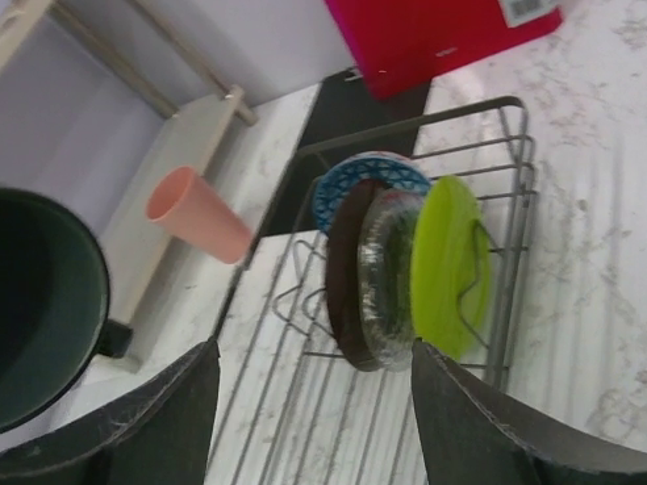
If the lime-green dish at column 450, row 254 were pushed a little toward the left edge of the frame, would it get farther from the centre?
No

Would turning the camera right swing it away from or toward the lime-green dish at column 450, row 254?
Toward

